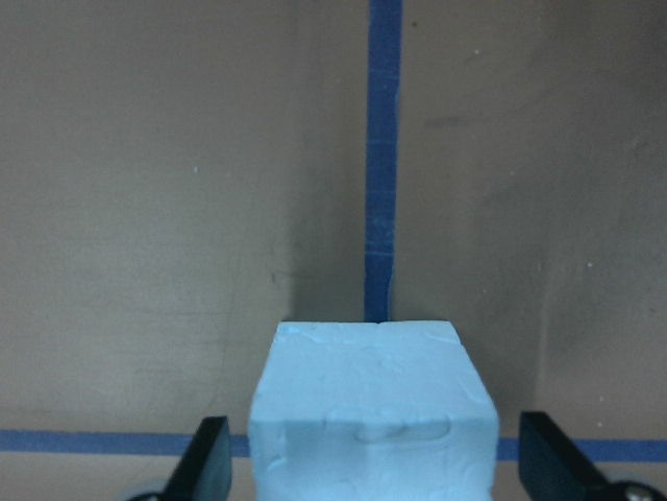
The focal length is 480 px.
Question: What is the distance between the camera and pixel x=498, y=239?
(a) 8.6 centimetres
(b) 16.1 centimetres
Answer: (b) 16.1 centimetres

Question: what is distance between pixel x=635, y=377 and pixel x=509, y=414
(a) 4.6 centimetres
(b) 3.2 centimetres
Answer: (a) 4.6 centimetres

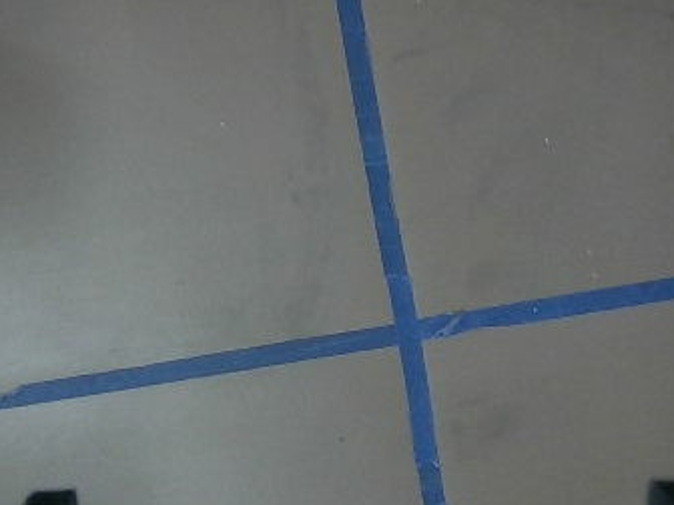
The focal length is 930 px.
Question: What is the distance between the camera and pixel x=49, y=145?
(a) 81.8 centimetres
(b) 38.7 centimetres
(c) 365.2 centimetres
(d) 172.9 centimetres
Answer: (b) 38.7 centimetres

Question: what is distance between pixel x=416, y=397 and pixel x=161, y=119
(a) 8.3 centimetres
(b) 64.1 centimetres
(c) 16.4 centimetres
(d) 32.5 centimetres
Answer: (c) 16.4 centimetres

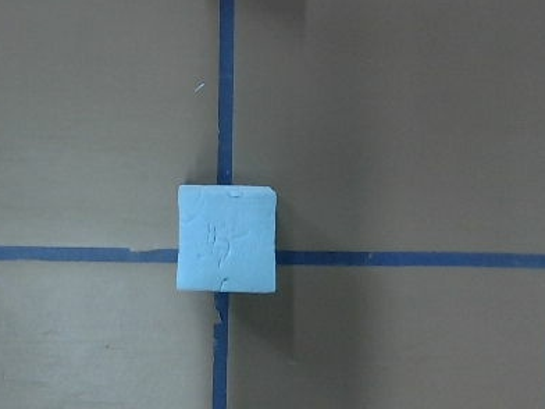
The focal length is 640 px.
Question: What is the distance between the camera and pixel x=352, y=347?
(a) 93.8 centimetres
(b) 22.1 centimetres
(c) 45.5 centimetres
Answer: (c) 45.5 centimetres

Question: what is distance between pixel x=210, y=167 and pixel x=4, y=155
(a) 6.8 centimetres
(b) 28.8 centimetres
(c) 14.0 centimetres
Answer: (c) 14.0 centimetres

